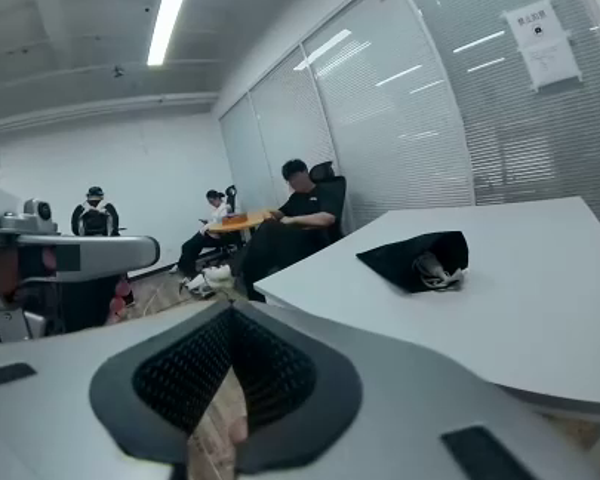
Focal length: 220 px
nearer the camera? the bag at [420, 260] or the spot at [52, 180]
The bag at [420, 260]
Range to the spot at [178, 233]? Say it as you would aloud.
Ten feet
Depth check: is the spot at [374, 95] in front of the spot at [134, 57] from the camera's point of view? Answer yes or no.
Yes
